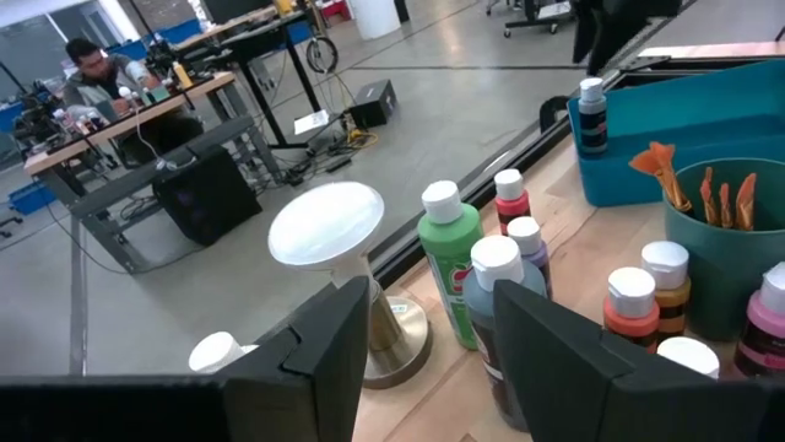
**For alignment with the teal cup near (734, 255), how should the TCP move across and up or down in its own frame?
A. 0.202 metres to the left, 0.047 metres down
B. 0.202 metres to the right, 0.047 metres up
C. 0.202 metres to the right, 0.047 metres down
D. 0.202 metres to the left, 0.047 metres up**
C

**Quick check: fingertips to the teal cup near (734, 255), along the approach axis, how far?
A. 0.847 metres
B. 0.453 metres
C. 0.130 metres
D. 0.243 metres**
C

